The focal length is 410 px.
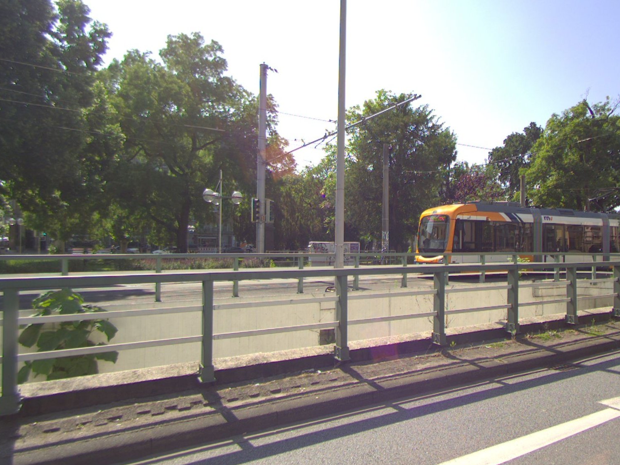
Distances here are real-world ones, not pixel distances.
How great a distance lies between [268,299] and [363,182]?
65.1ft

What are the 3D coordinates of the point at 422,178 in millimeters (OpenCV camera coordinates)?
(7486, -3440, 26646)

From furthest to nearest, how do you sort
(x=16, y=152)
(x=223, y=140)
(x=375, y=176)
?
(x=223, y=140) > (x=375, y=176) > (x=16, y=152)

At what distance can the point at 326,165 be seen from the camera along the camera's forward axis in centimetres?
5252

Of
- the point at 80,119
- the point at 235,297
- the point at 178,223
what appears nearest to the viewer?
the point at 235,297

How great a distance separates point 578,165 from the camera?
36708mm

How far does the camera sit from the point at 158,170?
32.9 m

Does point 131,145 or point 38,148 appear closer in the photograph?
point 38,148

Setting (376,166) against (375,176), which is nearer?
(376,166)

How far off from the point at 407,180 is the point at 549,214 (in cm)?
987

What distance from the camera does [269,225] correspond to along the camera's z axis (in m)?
35.3

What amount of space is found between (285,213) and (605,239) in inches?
1141

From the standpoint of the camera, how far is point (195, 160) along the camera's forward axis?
45.8 meters

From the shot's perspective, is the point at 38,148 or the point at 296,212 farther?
the point at 296,212

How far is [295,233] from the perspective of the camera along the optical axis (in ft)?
147

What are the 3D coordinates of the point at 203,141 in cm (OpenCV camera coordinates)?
(-1064, -890, 4297)

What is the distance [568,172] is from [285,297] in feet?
123

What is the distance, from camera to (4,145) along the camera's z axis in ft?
57.2

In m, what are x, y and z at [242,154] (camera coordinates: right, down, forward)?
(-5.40, -6.04, 33.95)

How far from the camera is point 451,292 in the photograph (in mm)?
11052

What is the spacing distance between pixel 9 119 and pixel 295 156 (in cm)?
2065

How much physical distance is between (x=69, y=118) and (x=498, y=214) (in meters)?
19.3

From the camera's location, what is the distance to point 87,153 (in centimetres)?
2212
